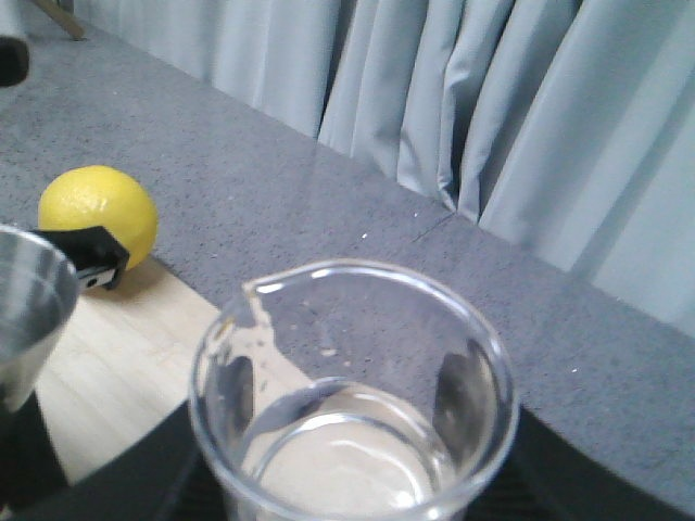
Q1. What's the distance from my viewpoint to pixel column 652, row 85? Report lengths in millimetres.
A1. 479 millimetres

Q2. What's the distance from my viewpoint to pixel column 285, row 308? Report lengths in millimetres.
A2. 108 millimetres

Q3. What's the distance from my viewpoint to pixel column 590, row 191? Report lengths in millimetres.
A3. 533 millimetres

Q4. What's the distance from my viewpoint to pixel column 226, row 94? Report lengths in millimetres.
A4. 719 millimetres

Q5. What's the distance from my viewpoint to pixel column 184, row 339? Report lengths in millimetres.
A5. 313 millimetres

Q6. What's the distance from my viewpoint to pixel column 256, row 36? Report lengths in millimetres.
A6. 679 millimetres

